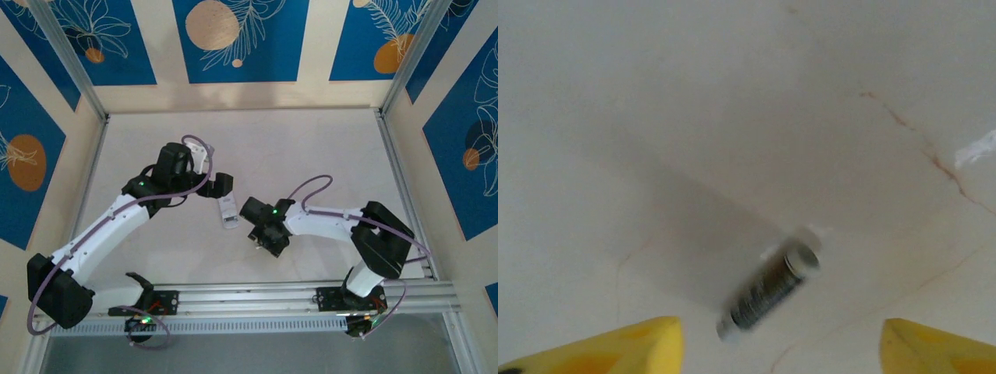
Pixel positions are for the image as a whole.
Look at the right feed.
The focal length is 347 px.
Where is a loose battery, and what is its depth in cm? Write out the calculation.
Position in the image: (769, 292)
Edge pixels: (755, 281), (776, 306)
Size in pixels = √((776 - 755)² + (306 - 281)²) = 33 px
Real size ≈ 1.0 cm
Distance = focal length · real size / size in pixels = 347 · 1.0 / 33 = 10.5 cm
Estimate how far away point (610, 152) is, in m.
0.097
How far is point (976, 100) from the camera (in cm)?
7.7
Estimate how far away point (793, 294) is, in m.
0.111
